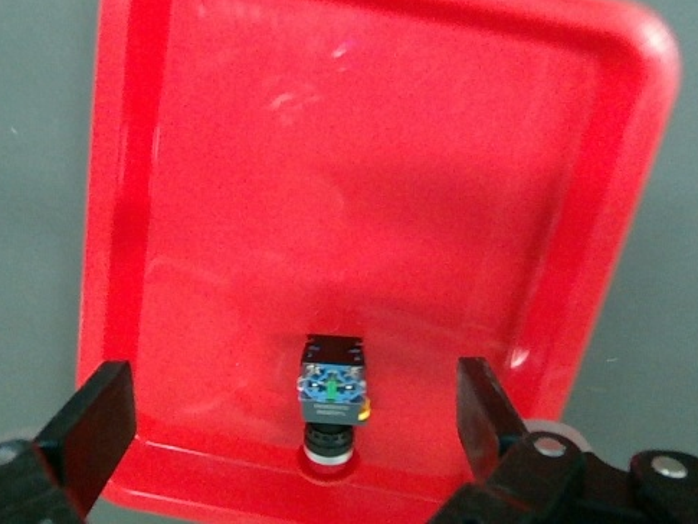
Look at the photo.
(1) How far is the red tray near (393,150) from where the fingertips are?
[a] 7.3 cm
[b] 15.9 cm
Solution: [b] 15.9 cm
